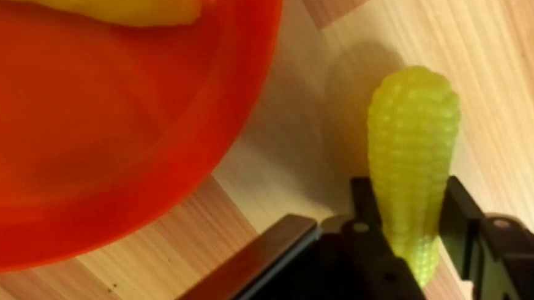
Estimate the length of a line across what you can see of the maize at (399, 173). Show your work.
Physical size ≈ 2.6 cm
Opposite edges: (368, 168), (447, 181)
Size in pixels = √((447 - 368)² + (181 - 168)²) = 80 px
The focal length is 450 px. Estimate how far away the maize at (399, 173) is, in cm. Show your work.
Depth = focal length × physical size / size in pixels = 450 × 2.6 / 80 = 14.6 cm
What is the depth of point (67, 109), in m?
0.141
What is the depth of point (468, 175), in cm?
18.6
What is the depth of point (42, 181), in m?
0.147
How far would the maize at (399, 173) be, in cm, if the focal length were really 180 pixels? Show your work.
Depth = focal length × physical size / size in pixels = 180 × 2.6 / 80 = 5.8 cm
